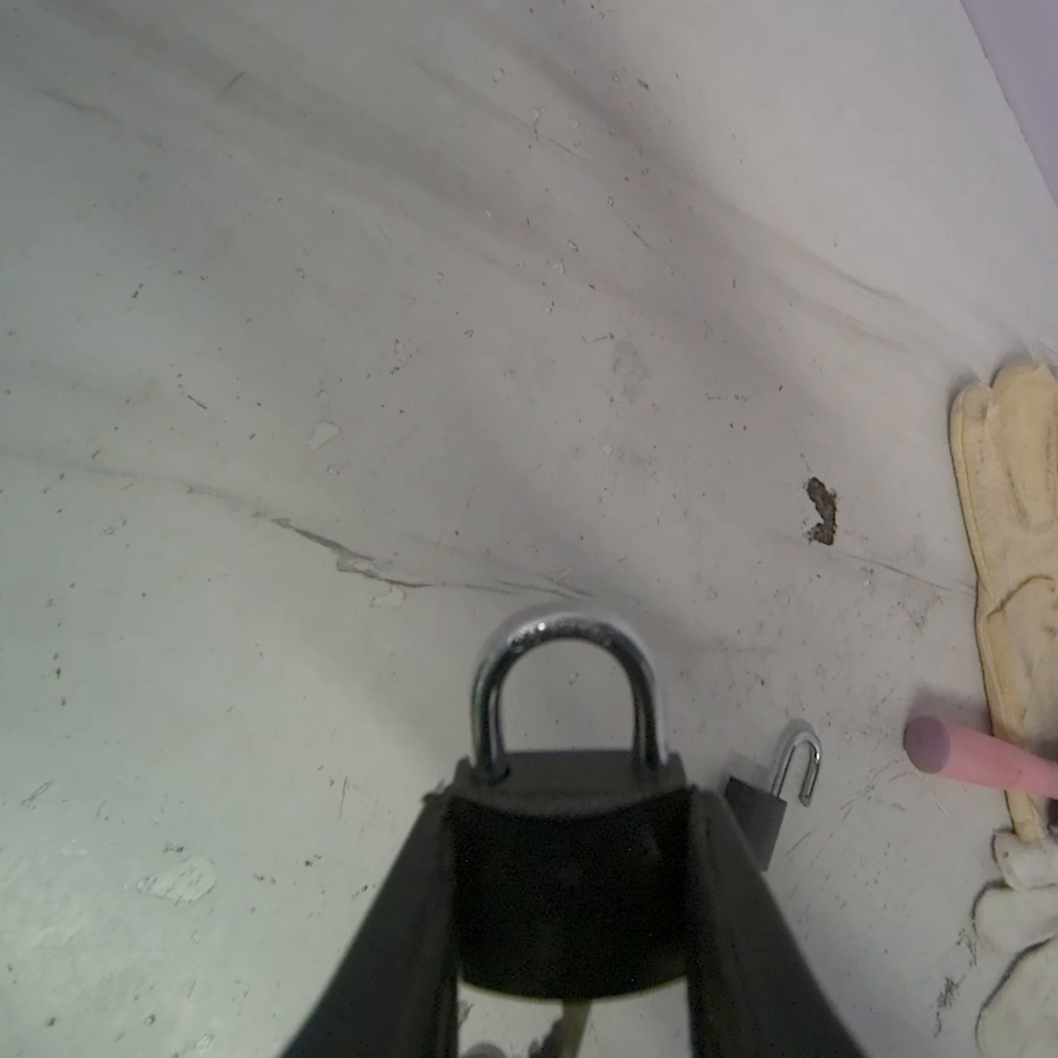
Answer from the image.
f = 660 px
If the padlock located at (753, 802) must leave the photo by the nearest side, which way does it travel, left or right?
A. right
B. left
A. right
With depth measured from the camera, does `depth(the lock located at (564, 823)) < depth(the pink-handled toy shovel)` hold?
A. no
B. yes
B. yes
If the pink-handled toy shovel were nudged toward the picture's centre line, which way would it travel, right or left?
A. left
B. right
A. left
If a tape measure were stretched from the lock to the padlock, which way would it unroll in the image, left or right?
A. right
B. left
A. right
Going left to right through the image, is the pink-handled toy shovel the first of the pink-handled toy shovel and the lock you would count?
A. yes
B. no
B. no
If a torch held at the camera lights two identical objects, which ends up lit more strongly, the lock or the pink-handled toy shovel?
A. the pink-handled toy shovel
B. the lock
B. the lock
